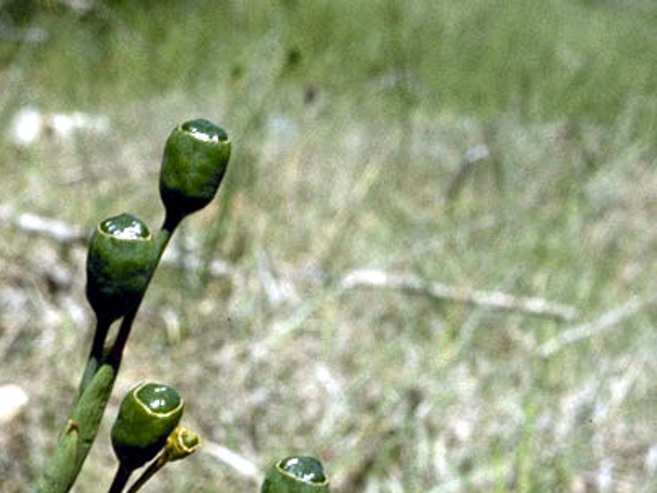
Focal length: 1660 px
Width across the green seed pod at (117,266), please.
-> 0.8 cm
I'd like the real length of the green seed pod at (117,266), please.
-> 1.3 cm
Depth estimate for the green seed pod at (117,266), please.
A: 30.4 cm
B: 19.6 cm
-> B
